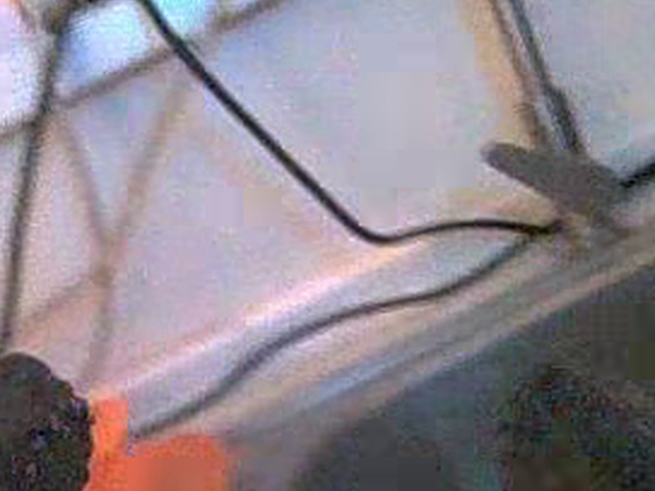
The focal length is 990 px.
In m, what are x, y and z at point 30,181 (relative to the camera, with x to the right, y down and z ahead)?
(-0.152, -0.032, 0.487)

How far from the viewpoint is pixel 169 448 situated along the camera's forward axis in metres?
0.488

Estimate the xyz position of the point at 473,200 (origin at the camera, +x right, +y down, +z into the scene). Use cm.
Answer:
(8.6, -2.5, 60.4)

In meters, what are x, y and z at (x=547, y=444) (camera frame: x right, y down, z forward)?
(0.021, 0.020, 0.096)

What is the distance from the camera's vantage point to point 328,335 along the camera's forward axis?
1.898 ft

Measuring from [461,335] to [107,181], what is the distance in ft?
0.696

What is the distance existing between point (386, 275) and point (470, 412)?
10.7cm

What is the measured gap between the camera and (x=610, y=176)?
0.524 metres

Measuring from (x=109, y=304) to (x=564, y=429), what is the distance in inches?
19.17

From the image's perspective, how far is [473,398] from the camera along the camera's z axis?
0.510 meters

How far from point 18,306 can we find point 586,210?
30.7cm

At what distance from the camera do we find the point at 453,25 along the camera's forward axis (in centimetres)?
58.5

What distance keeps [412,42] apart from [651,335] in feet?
0.691

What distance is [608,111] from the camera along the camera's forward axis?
61.8cm

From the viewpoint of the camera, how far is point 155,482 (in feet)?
1.508

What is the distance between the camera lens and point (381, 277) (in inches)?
22.92

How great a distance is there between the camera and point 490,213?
592 mm

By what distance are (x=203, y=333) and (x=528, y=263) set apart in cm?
19.3
